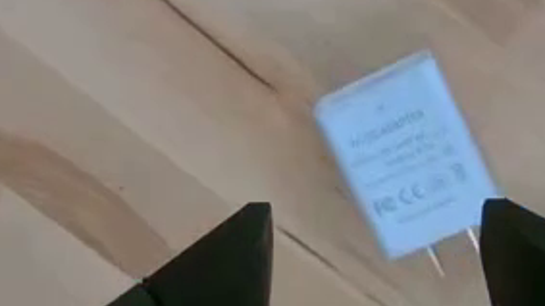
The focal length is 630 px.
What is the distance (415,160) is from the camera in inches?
6.49

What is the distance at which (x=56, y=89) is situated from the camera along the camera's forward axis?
204mm

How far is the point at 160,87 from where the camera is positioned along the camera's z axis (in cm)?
19.6

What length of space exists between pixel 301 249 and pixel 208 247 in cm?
12.0

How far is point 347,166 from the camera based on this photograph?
169 millimetres

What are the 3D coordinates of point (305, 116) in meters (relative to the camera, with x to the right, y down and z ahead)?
(0.010, -0.011, 0.190)

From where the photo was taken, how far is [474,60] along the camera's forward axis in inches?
6.88

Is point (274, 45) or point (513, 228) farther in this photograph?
point (274, 45)

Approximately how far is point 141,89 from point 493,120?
0.353 feet

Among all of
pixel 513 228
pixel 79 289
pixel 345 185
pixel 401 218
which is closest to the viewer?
pixel 513 228

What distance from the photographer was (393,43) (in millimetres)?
178

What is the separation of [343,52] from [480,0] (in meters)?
0.04

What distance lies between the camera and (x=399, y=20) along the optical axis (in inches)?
6.91

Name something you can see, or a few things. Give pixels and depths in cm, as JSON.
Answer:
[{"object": "white charger", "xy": [407, 179], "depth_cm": 16.7}]

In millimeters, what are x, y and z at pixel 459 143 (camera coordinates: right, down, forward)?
(50, -3, 163)

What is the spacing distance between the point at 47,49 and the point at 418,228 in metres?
0.12

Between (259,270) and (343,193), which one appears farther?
(343,193)

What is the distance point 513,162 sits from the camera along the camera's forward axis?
7.16 inches
